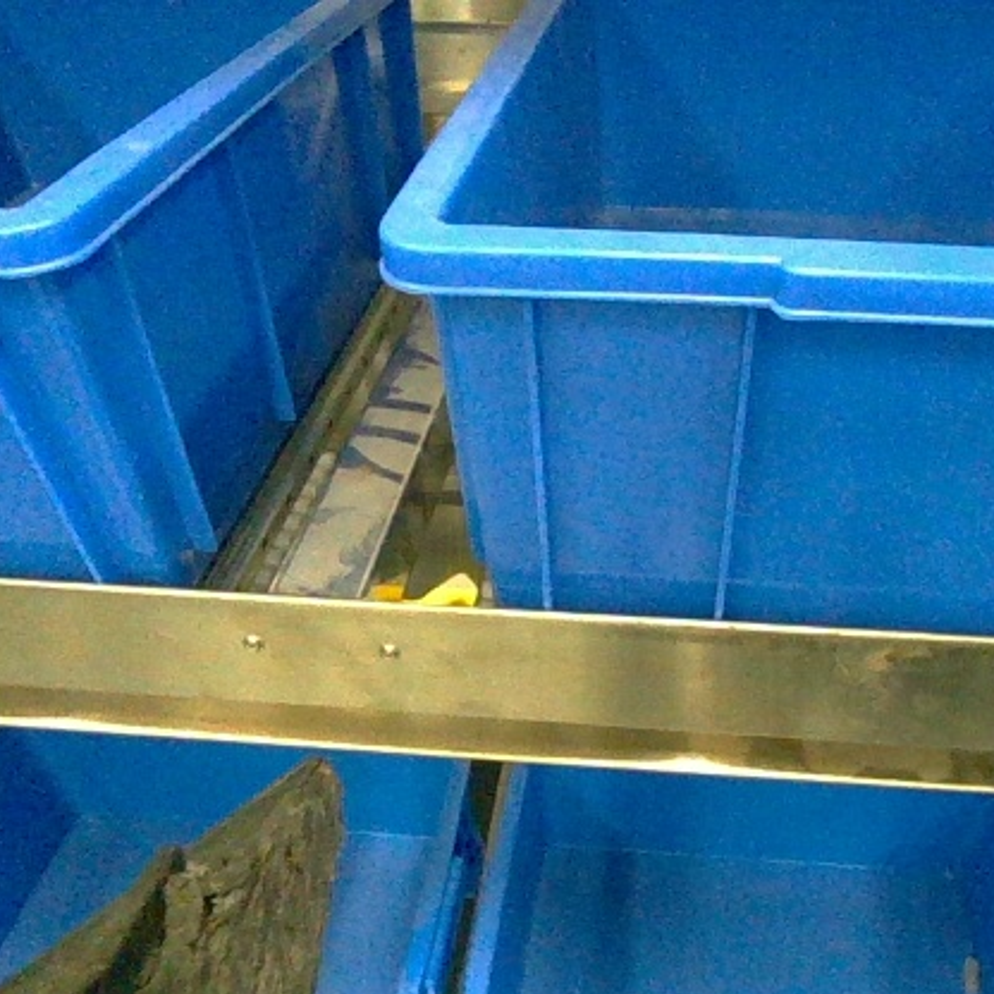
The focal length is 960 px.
how much sideways and how much vertical for the gripper to target the blue bin located at x=130, y=192
I need it in centimetres. Use a full sentence. Answer: Before approaching the blue bin located at x=130, y=192, the arm must first move 18.0 cm to the left and 2.5 cm up.
How much approach distance remains between the fingertips and the blue bin located at x=130, y=192? I need it in centimetres. Use a full sentence. Answer: Along the tool axis, the blue bin located at x=130, y=192 sits beyond the tool tip by 26.6 cm.
